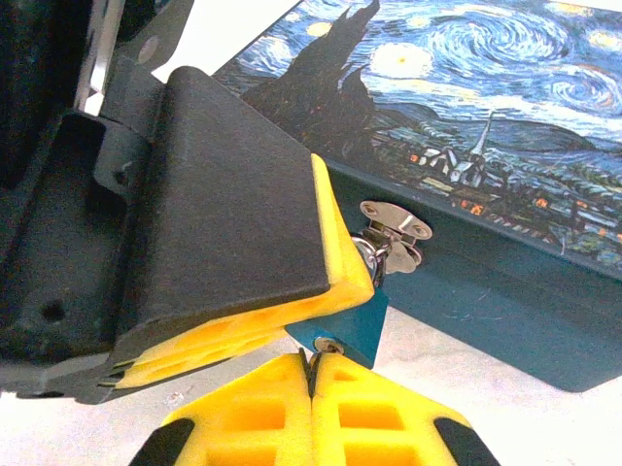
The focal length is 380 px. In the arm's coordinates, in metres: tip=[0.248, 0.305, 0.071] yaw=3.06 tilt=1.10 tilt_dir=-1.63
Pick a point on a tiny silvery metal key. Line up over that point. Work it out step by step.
Tiny silvery metal key: pixel (315, 357)
Going straight down, the gripper lands at: (312, 378)
Gap right in the picture ≈ 0.001 m
Gap up in the picture ≈ 0.002 m
Picture right, in the arm's axes = (cos(yaw), sin(yaw)) = (cos(3.06), sin(3.06)) = (-0.997, 0.082)
Picture up, in the arm's axes = (-sin(yaw), cos(yaw)) = (-0.082, -0.997)
Move = gap right × picture right + gap up × picture up = 0.001 × (-0.997, 0.082) + 0.002 × (-0.082, -0.997) = (-0.001, -0.002) m
New position = tip + move = (0.248, 0.305) + (-0.001, -0.002) = (0.247, 0.303) m
Length of the move = √((-0.001)² + (-0.002)²) = 0.002 m
Lined up before moving (within 0.02 m)? 0.002 < 0.02, so yes
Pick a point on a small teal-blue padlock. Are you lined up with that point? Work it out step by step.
Small teal-blue padlock: pixel (352, 320)
Going straight down, the gripper lands at: (312, 378)
Gap right in the picture ≈ 0.010 m
Gap up in the picture ≈ 0.013 m
Picture right, in the arm's axes = (cos(yaw), sin(yaw)) = (cos(3.06), sin(3.06)) = (-0.997, 0.082)
Picture up, in the arm's axes = (-sin(yaw), cos(yaw)) = (-0.082, -0.997)
Move = gap right × picture right + gap up × picture up = 0.010 × (-0.997, 0.082) + 0.013 × (-0.082, -0.997) = (-0.011, -0.012) m
New position = tip + move = (0.248, 0.305) + (-0.011, -0.012) = (0.237, 0.293) m
Length of the move = √((-0.011)² + (-0.012)²) = 0.016 m
Lined up (within 0.02 m)? 0.016 < 0.02, so yes
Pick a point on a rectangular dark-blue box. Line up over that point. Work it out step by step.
Rectangular dark-blue box: pixel (466, 116)
Going straight down, the gripper lands at: (312, 378)
Gap right in the picture ≈ 0.050 m
Gap up in the picture ≈ 0.073 m
Picture right, in the arm's axes = (cos(yaw), sin(yaw)) = (cos(3.06), sin(3.06)) = (-0.997, 0.082)
Picture up, in the arm's axes = (-sin(yaw), cos(yaw)) = (-0.082, -0.997)
Move = gap right × picture right + gap up × picture up = 0.050 × (-0.997, 0.082) + 0.073 × (-0.082, -0.997) = (-0.056, -0.069) m
New position = tip + move = (0.248, 0.305) + (-0.056, -0.069) = (0.192, 0.236) m
Length of the move = √((-0.056)² + (-0.069)²) = 0.089 m
Lined up before moving (within 0.02 m)? 0.089 ≥ 0.02, so no
